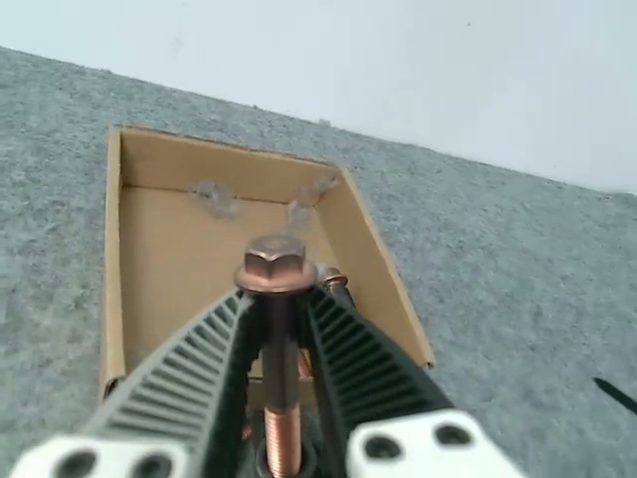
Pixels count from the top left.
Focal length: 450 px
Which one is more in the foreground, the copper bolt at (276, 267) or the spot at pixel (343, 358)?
The spot at pixel (343, 358)

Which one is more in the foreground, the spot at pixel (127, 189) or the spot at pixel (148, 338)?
The spot at pixel (148, 338)

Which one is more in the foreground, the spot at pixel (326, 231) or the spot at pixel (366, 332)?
The spot at pixel (366, 332)

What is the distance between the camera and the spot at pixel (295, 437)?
0.137 metres

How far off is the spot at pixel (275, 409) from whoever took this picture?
0.133 metres

